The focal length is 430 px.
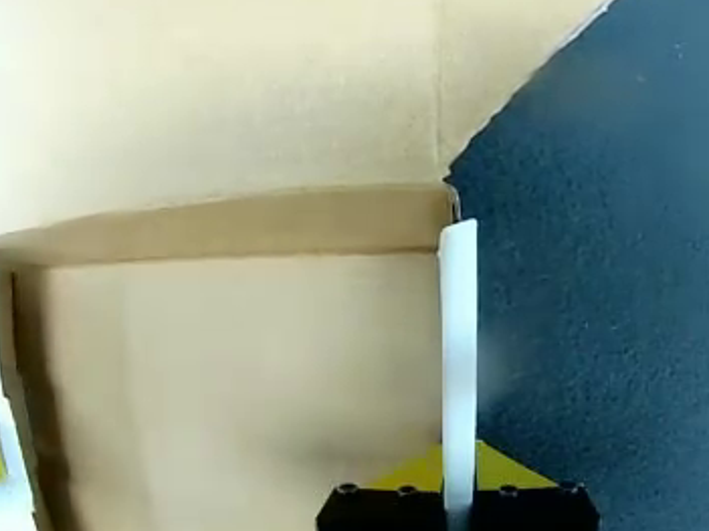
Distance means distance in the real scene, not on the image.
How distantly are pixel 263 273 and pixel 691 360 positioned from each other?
0.390 feet

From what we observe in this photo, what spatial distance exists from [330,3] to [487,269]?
9.5 cm

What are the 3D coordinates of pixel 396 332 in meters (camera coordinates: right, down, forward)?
(0.010, 0.016, 0.099)

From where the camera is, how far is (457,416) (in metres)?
0.07

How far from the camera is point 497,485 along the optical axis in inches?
2.82

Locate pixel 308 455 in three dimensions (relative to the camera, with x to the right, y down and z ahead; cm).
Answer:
(-1.4, 4.8, 10.3)

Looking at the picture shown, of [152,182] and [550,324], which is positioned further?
[152,182]

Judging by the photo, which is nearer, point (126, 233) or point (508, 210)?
point (508, 210)

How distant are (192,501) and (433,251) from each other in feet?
0.34

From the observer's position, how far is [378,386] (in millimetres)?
99

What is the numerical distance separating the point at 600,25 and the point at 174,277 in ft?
0.48

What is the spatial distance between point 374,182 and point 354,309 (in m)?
0.03

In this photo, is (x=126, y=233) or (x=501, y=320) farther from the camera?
(x=126, y=233)

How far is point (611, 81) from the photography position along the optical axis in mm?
98

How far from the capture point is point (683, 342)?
8.9 cm

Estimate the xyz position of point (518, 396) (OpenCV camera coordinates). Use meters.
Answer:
(0.041, 0.034, 0.099)

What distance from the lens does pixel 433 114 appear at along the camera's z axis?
10.6 cm

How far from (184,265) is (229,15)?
0.08 metres

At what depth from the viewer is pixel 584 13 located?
3.95 inches

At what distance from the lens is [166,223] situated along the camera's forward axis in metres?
0.12

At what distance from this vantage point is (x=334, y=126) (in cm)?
11.1
